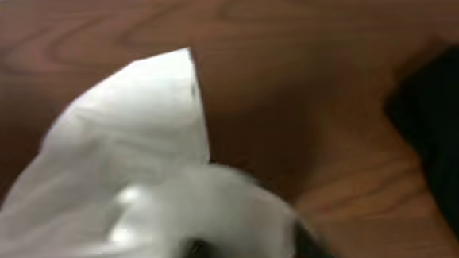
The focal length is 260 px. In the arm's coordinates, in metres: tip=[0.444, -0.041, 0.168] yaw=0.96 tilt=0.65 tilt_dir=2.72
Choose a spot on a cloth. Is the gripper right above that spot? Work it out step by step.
Cloth: at (447, 110)
Going straight down, the gripper lands at: (277, 210)
Gap right in the picture: about 0.155 m
Gap up in the picture: about 0.089 m
Picture right, in the arm's axes = (cos(yaw), sin(yaw)) = (cos(0.96), sin(0.96)) = (0.574, 0.819)
Picture up, in the arm's axes = (-sin(yaw), cos(yaw)) = (-0.819, 0.574)
Move = gap right * picture right + gap up * picture up = 0.155 * (0.574, 0.819) + 0.089 * (-0.819, 0.574) = (0.016, 0.178) m
New position = tip + move = (0.444, -0.041) + (0.016, 0.178) = (0.460, 0.137) m
Distance to move = sqrt(0.016^2 + 0.178^2) = 0.179 m
Lined up (within 0.02 m)? 0.179 >= 0.02, so no
